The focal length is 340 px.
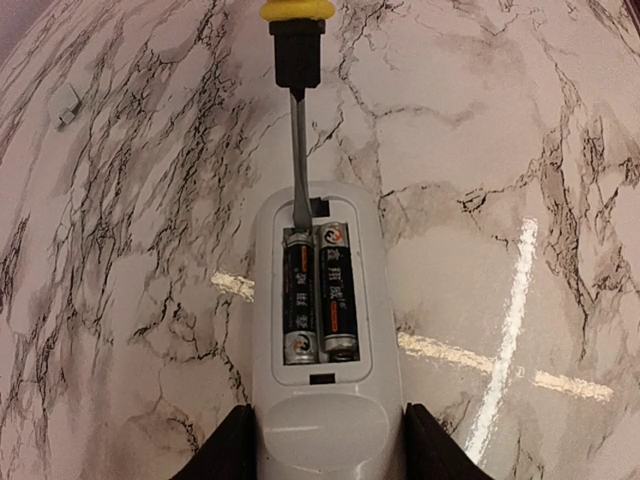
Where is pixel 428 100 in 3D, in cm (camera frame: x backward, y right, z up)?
(-14.6, 4.9, 7.0)

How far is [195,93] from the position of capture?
16.8 cm

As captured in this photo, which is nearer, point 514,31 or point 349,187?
point 349,187

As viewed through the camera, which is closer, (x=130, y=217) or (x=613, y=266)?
(x=613, y=266)

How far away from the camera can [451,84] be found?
0.483 feet

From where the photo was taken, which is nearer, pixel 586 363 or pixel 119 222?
pixel 586 363

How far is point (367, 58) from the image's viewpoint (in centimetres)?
15.8

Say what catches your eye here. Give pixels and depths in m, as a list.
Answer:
- white remote control (325, 420): 0.080 m

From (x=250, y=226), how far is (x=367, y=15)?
145 mm

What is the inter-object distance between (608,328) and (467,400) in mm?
71

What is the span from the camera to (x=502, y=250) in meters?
0.122

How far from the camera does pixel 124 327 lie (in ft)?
0.441

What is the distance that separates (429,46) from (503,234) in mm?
110

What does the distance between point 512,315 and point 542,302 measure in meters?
0.015

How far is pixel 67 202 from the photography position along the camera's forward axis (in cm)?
16.2

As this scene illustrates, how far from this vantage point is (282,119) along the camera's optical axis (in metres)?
0.153

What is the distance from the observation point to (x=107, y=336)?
13.4 cm

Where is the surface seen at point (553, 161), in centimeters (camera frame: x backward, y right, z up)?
(-12.9, 10.5, 4.0)
